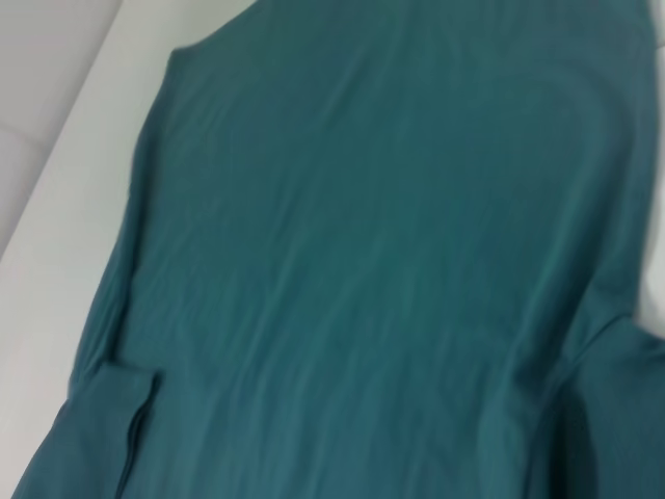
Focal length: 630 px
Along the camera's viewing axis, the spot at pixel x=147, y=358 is 48.8 cm out.
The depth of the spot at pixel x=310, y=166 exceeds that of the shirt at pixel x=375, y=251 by 9.2 cm.
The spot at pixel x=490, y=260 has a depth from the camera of 32.1 cm.
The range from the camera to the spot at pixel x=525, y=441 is 25.6 cm.
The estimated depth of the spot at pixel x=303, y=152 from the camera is 48.7 cm.
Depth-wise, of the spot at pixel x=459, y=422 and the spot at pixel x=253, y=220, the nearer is the spot at pixel x=459, y=422.
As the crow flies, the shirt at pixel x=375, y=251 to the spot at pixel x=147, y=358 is 21.8 cm.
